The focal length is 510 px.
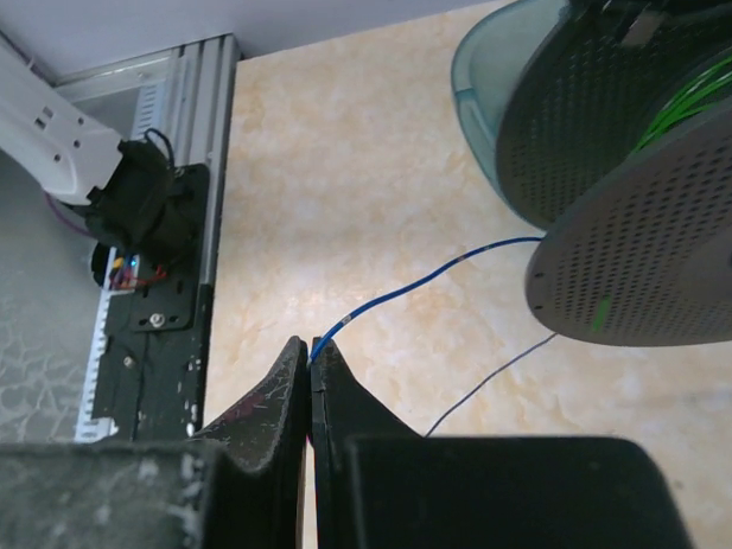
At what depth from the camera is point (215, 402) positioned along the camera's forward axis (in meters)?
0.467

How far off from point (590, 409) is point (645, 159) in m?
0.309

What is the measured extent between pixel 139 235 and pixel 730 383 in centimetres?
48.8

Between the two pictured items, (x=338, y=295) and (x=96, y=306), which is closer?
(x=338, y=295)

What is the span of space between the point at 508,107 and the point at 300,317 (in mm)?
324

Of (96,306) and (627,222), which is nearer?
(627,222)

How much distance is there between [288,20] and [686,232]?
0.610m

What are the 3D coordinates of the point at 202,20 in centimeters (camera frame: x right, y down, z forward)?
(-21.5, -33.3, 65.4)

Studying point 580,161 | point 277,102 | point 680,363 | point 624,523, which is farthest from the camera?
point 277,102

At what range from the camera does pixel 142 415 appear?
47.4cm

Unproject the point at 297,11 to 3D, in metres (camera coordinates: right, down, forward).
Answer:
(-0.088, -0.333, 0.640)

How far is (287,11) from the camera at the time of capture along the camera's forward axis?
64.1 cm

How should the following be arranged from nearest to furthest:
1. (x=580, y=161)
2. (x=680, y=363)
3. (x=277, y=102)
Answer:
(x=580, y=161), (x=680, y=363), (x=277, y=102)

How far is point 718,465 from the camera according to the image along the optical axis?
1.218 feet

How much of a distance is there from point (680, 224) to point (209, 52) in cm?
64.6

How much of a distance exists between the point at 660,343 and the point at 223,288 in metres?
0.388

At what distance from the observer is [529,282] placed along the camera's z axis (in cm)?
19.5

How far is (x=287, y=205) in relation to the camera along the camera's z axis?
1.774 feet

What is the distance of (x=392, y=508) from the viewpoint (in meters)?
0.031

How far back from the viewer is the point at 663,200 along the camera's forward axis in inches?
6.11

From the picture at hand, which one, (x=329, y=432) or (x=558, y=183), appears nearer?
(x=329, y=432)

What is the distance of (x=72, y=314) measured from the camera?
0.536 metres

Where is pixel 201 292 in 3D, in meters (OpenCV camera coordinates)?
(-0.170, 0.018, 0.516)
